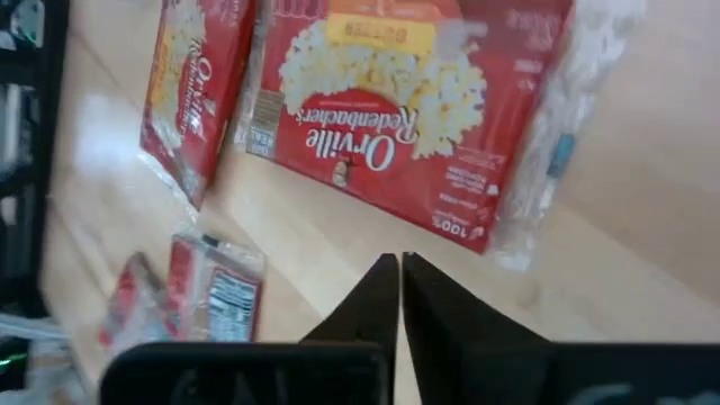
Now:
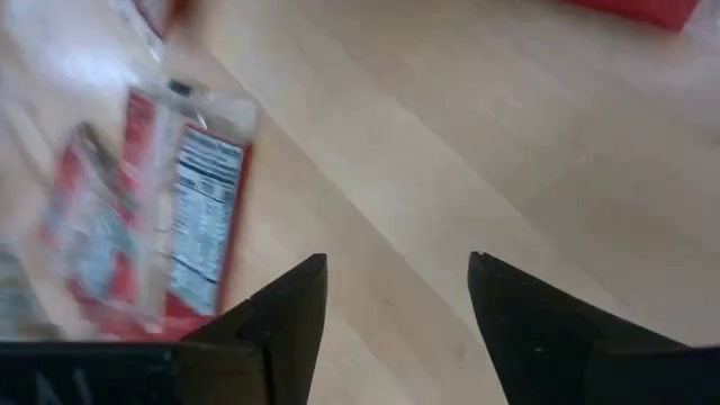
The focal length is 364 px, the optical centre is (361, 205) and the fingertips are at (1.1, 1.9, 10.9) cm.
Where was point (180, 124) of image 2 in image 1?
[212, 267]
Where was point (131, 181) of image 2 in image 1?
[176, 304]
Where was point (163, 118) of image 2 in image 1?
[199, 261]
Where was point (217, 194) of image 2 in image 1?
[239, 318]
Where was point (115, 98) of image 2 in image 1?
[162, 237]
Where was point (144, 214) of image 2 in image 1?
[186, 328]
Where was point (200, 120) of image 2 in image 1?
[226, 265]
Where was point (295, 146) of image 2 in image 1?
[291, 288]
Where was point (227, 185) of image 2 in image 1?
[247, 311]
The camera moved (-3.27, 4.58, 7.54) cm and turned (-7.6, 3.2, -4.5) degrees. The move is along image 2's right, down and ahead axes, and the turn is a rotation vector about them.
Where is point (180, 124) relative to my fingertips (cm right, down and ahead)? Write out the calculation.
Match in image 1: (212, 267)
Lens distortion: small
Corrected for the turn = (212, 267) rotated by (7.6, -3.2, 4.5) degrees = (187, 206)
Disparity in y = 206 − 124 = 82 px
Pixels from centre = 206 − 205 = 1 px
Depth = (focal length × move down − pixels from centre × move ahead) / disparity = (364 × 4.58 − 1 × 7.54) / 82 = (1667.12 − 7.54) / 82 = 1659.58 / 82 = 20.2 cm
Right of the camera = (x − centre x) × depth / focal length = (180 − 361) × 20.2 / 364 = -10.0 cm
Down from the camera = (y − centre y) × depth / focal length = (124 − 205) × 20.2 / 364 = -4.5 cm
Offset = (right, down, depth) − fingertips = (-10.0, -4.5, 20.2) − (1.1, 1.9, 10.9) = (-11.1, -6.4, 9.3) cm
Would the fingertips close on that exact spot? no
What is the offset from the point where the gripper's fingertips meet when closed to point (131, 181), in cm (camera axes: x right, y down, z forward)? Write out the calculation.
Match in image 1: (176, 304)
Lens distortion: small
Corrected for the turn = (176, 304) rotated by (7.6, -3.2, 4.5) degrees = (149, 240)
Disparity in y = 240 − 181 = 59 px
Pixels from centre = 240 − 205 = 35 px
Depth = (focal length × move down − pixels from centre × move ahead) / disparity = (364 × 4.58 − 35 × 7.54) / 59 = (1667.12 − 263.9) / 59 = 1403.22 / 59 = 23.8 cm
Right of the camera ≈ -15.2 cm
Down from the camera ≈ -1.6 cm
Offset = (right, down, depth) − fingertips = (-15.2, -1.6, 23.8) − (1.1, 1.9, 10.9) = (-16.3, -3.5, 12.9) cm
Would the fingertips close on that exact spot? no
